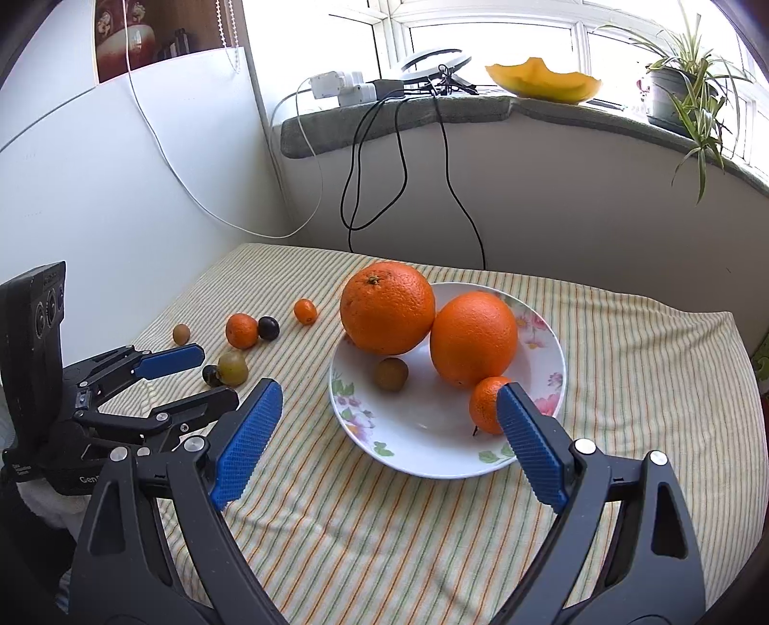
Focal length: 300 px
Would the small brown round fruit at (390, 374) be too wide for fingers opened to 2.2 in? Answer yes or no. no
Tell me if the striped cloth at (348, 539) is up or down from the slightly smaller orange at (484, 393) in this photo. down
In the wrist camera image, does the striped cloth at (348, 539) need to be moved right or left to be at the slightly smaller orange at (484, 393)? right
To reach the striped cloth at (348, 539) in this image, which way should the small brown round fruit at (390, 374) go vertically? down
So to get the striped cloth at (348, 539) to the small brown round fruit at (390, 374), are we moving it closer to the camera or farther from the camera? farther
